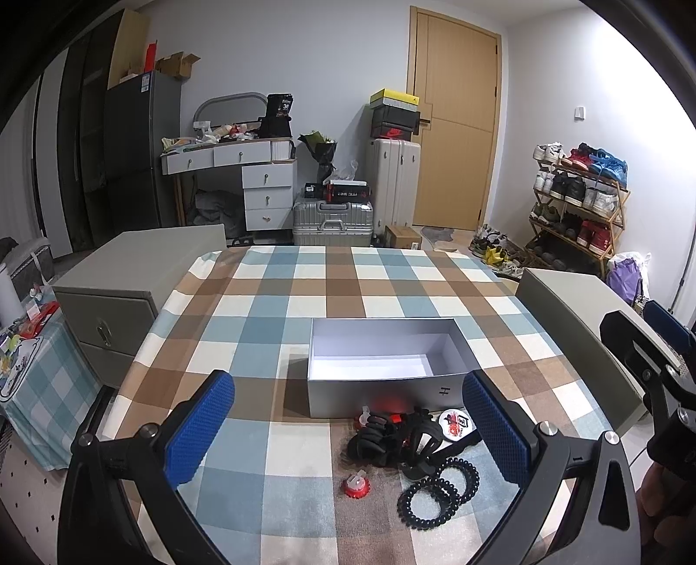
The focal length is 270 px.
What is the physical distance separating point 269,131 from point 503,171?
2036 mm

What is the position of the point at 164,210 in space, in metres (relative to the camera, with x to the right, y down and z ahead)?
(-1.363, -0.558, 1.606)

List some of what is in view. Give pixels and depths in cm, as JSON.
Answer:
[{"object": "checked tablecloth", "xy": [304, 296], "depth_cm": 46.6}]

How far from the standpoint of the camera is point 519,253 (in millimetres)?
1774

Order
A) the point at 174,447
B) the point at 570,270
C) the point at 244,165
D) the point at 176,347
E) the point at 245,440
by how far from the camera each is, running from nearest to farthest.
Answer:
the point at 174,447 → the point at 245,440 → the point at 176,347 → the point at 570,270 → the point at 244,165

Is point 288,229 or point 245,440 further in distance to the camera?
point 288,229

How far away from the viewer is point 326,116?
1817mm

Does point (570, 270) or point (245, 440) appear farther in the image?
point (570, 270)

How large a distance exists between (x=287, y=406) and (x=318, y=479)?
94 mm

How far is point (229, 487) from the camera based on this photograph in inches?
6.89

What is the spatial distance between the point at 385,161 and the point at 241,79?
4.510 ft

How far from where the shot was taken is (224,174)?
6.222 ft

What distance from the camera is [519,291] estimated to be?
0.552 m

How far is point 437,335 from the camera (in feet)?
1.096

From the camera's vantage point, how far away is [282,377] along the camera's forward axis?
304 mm

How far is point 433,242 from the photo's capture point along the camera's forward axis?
2011 millimetres

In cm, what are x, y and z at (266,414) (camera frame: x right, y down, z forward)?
(-8.9, 14.1, 25.6)

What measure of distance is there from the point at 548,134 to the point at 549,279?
70.26 inches
